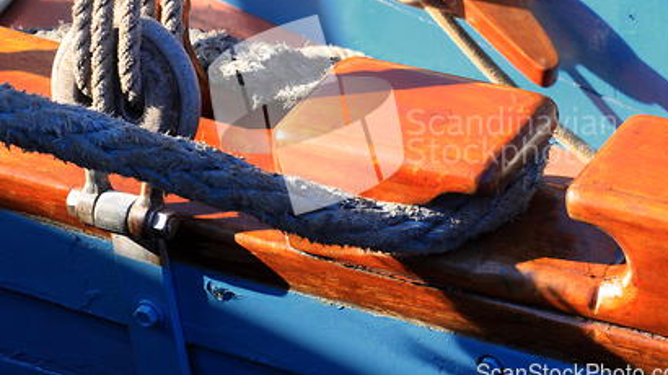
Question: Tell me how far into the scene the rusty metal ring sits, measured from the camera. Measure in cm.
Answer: That's 92.7 centimeters.

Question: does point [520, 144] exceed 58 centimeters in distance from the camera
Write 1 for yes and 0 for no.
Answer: 1

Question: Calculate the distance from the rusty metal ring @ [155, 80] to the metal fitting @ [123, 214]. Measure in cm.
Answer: I get 10.2 centimeters.

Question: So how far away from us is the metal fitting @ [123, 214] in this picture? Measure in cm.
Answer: Approximately 89.9 centimeters.

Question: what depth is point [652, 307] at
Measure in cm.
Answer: Depth: 82.4 centimeters.

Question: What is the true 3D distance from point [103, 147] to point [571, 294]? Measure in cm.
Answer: The distance is about 33.1 centimeters.

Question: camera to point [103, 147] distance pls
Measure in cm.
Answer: 84.2 centimeters or so.

